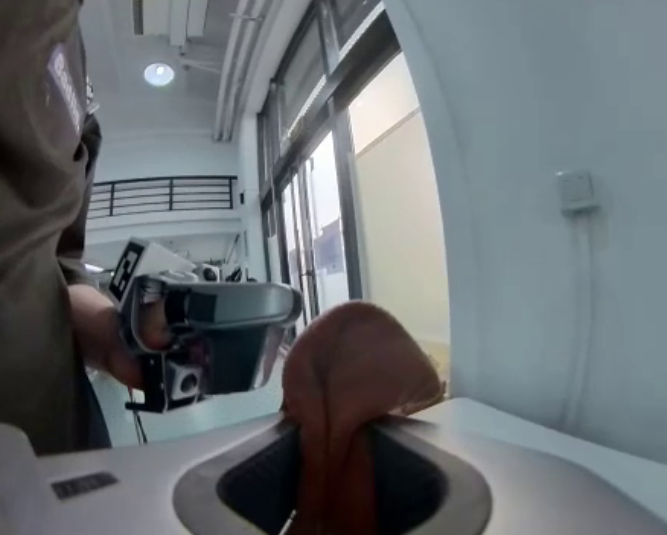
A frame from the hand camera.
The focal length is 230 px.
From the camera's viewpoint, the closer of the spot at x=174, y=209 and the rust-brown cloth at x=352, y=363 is the rust-brown cloth at x=352, y=363.
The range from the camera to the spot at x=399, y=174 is four feet.
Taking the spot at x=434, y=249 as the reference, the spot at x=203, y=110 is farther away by ten feet.
